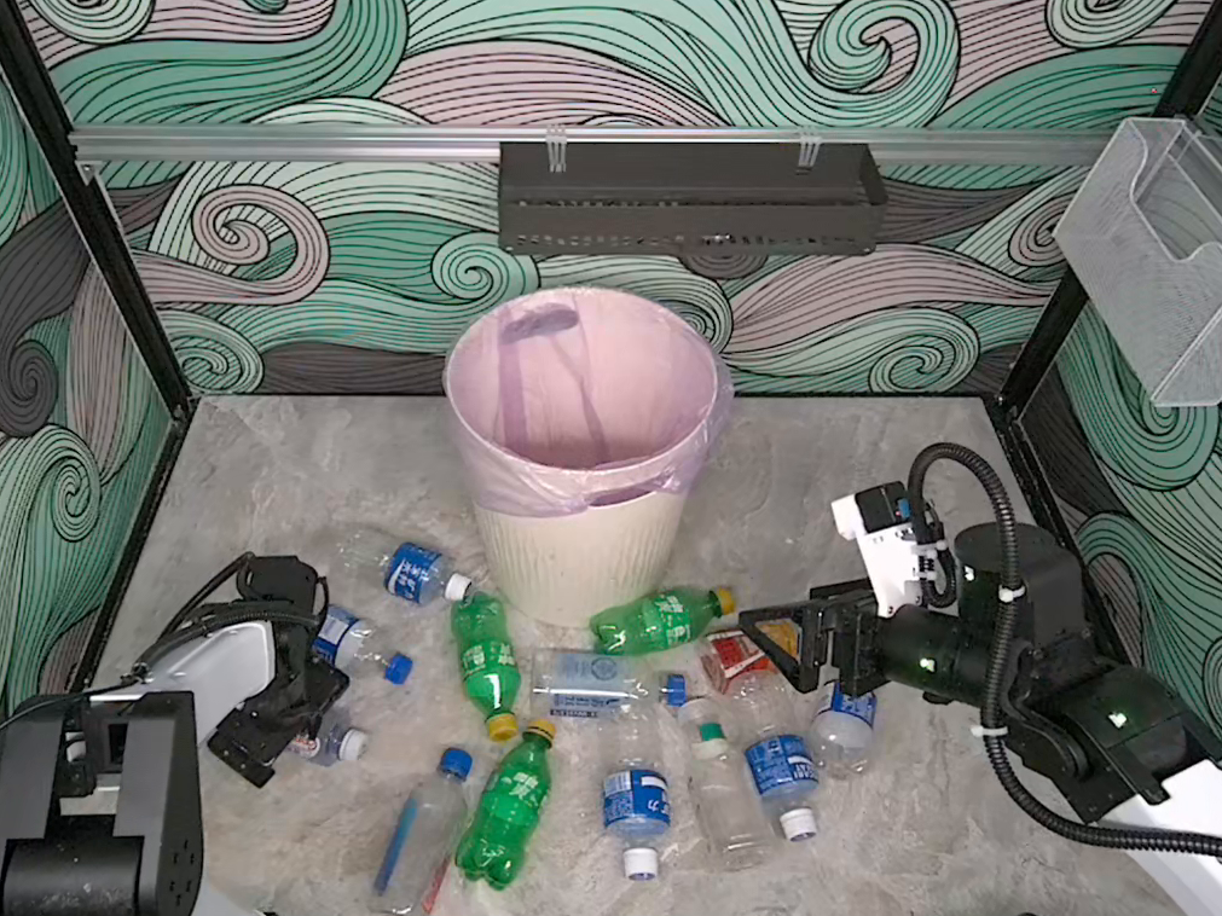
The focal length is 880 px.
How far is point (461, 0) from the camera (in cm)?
87.1
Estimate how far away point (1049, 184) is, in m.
1.028
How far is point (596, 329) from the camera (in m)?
0.960
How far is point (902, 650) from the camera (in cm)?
60.9
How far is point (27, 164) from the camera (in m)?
0.935
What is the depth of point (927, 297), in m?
1.163
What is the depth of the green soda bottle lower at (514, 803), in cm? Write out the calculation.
Endpoints: (474, 882), (553, 724)
Real span ~ 16.3 cm
Span in pixels = sqrt((553 - 474)**2 + (882 - 724)**2) = 177 px
Depth = focal length * real span / span in pixels = 880 * 16.3 / 177 = 81.0 cm
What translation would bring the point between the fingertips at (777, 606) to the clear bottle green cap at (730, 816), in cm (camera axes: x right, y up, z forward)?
-0.8, -23.2, 15.4
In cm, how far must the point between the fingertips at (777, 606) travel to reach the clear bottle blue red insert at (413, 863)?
42.8
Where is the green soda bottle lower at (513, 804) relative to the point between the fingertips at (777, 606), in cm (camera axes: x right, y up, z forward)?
-22.1, -20.0, 10.1
